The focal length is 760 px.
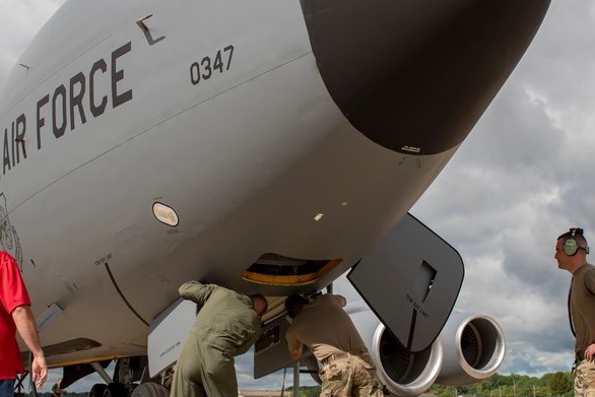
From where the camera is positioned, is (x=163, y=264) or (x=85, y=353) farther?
(x=85, y=353)

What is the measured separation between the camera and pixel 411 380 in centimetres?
870

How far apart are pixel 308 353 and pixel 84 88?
106 inches

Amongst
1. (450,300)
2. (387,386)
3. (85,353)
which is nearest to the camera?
(450,300)

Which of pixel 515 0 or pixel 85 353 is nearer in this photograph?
pixel 515 0

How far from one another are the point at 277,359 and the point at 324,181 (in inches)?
120

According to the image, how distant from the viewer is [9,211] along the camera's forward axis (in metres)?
6.58

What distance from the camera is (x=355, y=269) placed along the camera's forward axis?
6.29 meters

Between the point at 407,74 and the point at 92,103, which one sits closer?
the point at 407,74

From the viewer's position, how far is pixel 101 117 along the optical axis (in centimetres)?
531

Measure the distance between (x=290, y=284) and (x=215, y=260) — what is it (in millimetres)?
778

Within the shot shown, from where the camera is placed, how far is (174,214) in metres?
4.98

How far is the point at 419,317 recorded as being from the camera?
653 cm

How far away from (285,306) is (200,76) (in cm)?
193

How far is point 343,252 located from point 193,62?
1.72 meters

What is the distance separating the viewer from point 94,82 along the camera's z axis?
214 inches

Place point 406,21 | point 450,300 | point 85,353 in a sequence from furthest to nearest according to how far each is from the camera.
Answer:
point 85,353, point 450,300, point 406,21

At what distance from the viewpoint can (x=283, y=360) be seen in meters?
7.08

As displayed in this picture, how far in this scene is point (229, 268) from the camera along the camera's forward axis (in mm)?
5206

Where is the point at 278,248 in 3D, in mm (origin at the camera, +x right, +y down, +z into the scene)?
(-128, 335, 5108)

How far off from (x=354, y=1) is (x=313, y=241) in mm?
1689

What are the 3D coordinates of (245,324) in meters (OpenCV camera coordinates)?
(-0.34, 0.82, 4.88)

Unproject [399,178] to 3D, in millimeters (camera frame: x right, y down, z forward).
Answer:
(630, -124, 4799)
